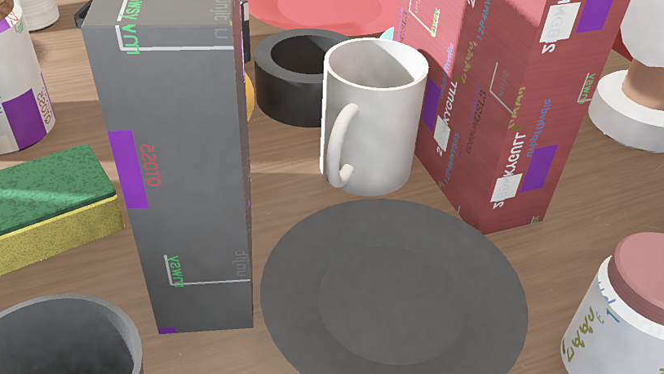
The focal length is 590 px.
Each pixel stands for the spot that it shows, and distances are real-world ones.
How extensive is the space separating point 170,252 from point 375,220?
172mm

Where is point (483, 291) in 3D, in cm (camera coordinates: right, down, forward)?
(10.4, 7.1, 40.2)

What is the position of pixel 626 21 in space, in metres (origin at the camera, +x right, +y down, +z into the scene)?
(0.260, -0.145, 0.520)

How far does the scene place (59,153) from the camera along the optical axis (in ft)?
1.459

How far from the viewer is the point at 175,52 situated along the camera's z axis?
24.8cm

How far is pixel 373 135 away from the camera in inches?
17.49

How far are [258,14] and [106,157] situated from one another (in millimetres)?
275

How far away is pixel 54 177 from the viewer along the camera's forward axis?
0.423 metres

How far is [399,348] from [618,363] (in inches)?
4.93

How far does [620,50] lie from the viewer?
220.4 cm

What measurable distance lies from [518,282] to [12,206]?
34.8cm

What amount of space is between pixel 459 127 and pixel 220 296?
0.713ft

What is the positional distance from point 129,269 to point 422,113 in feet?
0.869

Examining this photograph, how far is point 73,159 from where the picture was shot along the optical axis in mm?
440

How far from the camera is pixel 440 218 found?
44.6cm

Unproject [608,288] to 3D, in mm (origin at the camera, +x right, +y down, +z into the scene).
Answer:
(151, 55, 321)

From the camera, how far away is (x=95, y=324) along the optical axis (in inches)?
11.15

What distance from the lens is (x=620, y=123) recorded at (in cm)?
54.5
